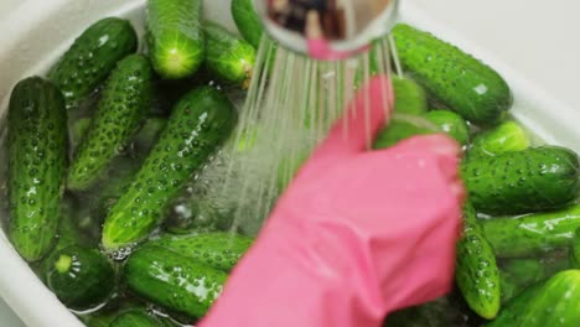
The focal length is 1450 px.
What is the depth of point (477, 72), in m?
0.909
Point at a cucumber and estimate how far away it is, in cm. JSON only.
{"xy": [35, 165], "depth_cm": 86.1}
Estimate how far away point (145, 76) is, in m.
0.912
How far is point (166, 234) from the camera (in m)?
0.871
